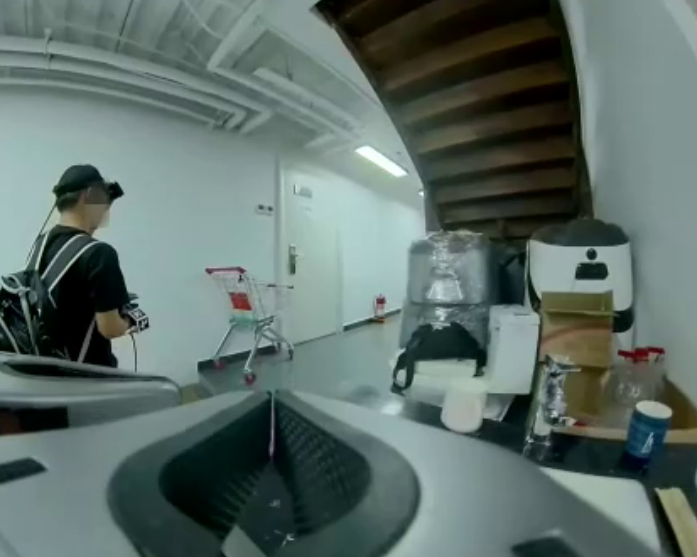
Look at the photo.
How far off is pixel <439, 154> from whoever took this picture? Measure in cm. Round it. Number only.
196
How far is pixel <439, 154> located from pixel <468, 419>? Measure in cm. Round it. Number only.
200
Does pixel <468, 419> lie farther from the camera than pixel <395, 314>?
No
